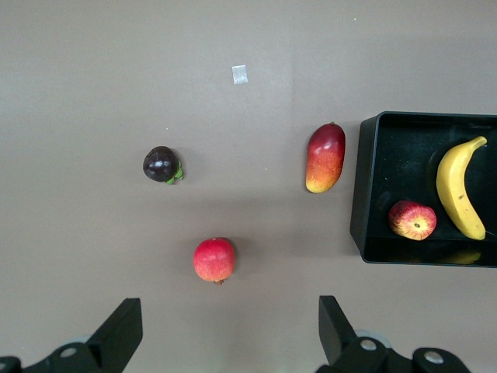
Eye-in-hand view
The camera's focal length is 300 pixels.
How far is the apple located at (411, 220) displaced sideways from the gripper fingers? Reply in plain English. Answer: Maybe 11.2 in right.
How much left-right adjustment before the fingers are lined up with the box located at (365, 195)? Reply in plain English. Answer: 7.6 in right.
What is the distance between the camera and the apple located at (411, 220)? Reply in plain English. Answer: Roughly 20.0 in.
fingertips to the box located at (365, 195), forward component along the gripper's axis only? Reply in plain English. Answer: 12.6 in forward.
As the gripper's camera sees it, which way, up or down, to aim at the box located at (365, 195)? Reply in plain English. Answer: Up from the camera's view.
